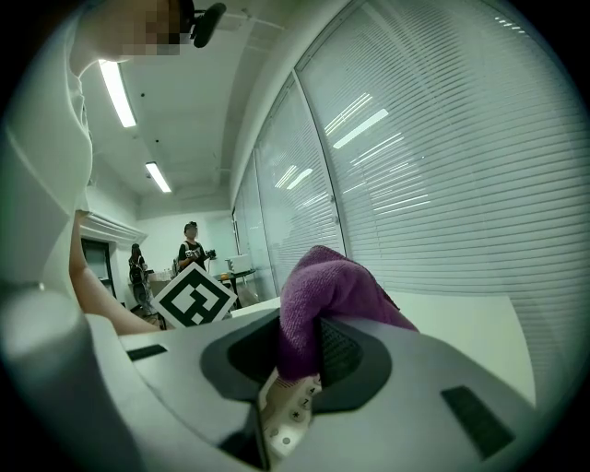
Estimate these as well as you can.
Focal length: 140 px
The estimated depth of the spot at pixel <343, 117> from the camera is 0.5 m.
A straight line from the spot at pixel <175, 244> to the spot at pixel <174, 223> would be 0.7 m long.
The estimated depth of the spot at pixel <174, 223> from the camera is 3.5 m.
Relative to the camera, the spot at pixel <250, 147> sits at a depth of 1.8 m.
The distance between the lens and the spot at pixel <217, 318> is 0.1 m.
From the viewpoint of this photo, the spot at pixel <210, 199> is 4.2 m away.
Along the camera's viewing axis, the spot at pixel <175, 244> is 3.5 m out.
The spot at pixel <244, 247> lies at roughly 3.1 m from the camera.
